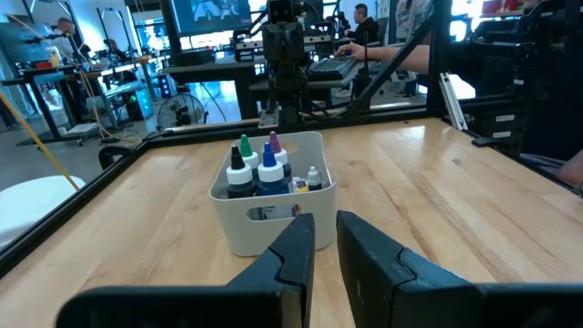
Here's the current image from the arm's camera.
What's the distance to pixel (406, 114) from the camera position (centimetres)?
Approximately 74.5 cm
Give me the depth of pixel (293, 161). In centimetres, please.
Approximately 47.6 cm
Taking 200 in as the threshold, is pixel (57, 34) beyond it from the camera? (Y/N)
N
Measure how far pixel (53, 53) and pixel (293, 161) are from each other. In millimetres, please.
Approximately 4153 mm
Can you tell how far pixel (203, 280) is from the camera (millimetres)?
Approximately 318 mm
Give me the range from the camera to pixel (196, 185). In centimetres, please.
Approximately 53.8 cm
